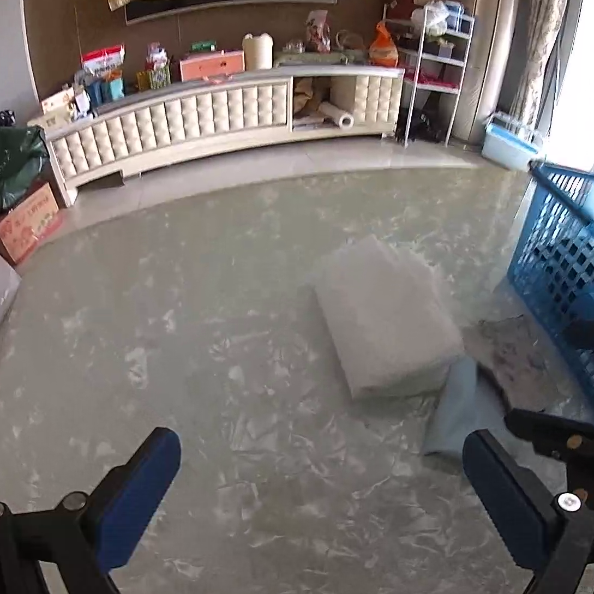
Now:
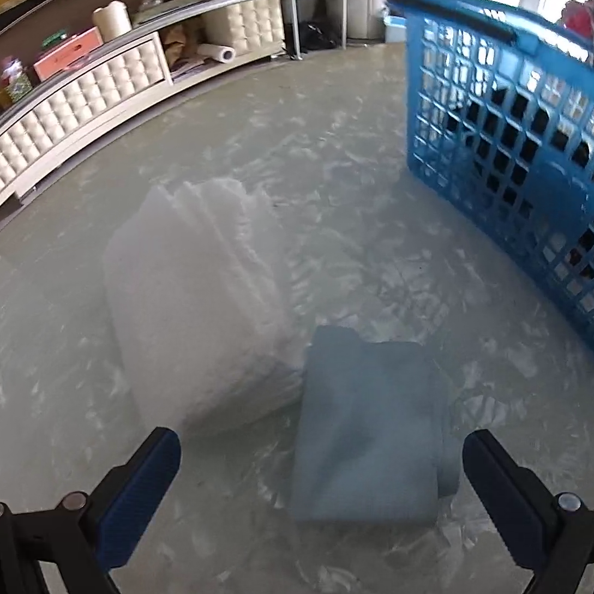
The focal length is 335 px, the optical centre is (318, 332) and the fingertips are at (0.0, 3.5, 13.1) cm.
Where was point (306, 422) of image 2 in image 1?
[445, 400]
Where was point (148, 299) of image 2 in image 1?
[366, 304]
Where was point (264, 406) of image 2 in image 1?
[422, 387]
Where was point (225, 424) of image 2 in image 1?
[398, 390]
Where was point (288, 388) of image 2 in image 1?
[438, 379]
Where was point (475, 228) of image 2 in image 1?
[539, 325]
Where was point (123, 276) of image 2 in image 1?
[345, 284]
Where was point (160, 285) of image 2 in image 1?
[377, 298]
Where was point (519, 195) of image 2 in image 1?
[569, 308]
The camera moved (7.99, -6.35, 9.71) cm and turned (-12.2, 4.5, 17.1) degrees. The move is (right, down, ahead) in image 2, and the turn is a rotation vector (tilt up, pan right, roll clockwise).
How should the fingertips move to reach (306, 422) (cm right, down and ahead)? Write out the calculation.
Same point in image 1: (445, 400)
Lens distortion: small
Corrected for the turn = (445, 400) rotated by (12.2, -4.5, -17.1) degrees = (418, 293)
Shift in y = 293 - 422 = -129 px
Pixels from centre = 293 - 332 = -39 px
Depth = (focal length · move down - pixels from centre · move ahead) / shift = (335 · (-6.35) - (-39) · 9.71) / (-129) = (-2127.25 - (-378.69)) / (-129) = -1748.56 / (-129) = 13.6 cm
Right of the camera = (x - centre x) · depth / focal length = (306 - 318) · 13.6 / 335 = -0.5 cm
Down from the camera = (y - centre y) · depth / focal length = (422 - 332) · 13.6 / 335 = 3.7 cm
From the fingertips = (right, down, depth) - fingertips = (-0.5, 3.7, 13.6) - (0.0, 3.5, 13.1) = (-0.5, 0.2, 0.5) cm
If I closed now, would that point be between the fingertips? yes
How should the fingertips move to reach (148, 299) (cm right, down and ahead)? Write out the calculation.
Same point in image 1: (366, 304)
Lens distortion: too large to triangulate
Depth ≈ 14.0 cm
Right of the camera ≈ -7.9 cm
Down from the camera ≈ -1.5 cm
From the fingertips = (right, down, depth) - fingertips = (-7.9, -1.5, 14.0) - (0.0, 3.5, 13.1) = (-7.9, -5.0, 0.9) cm
If I closed now, would that point be between the fingertips? no
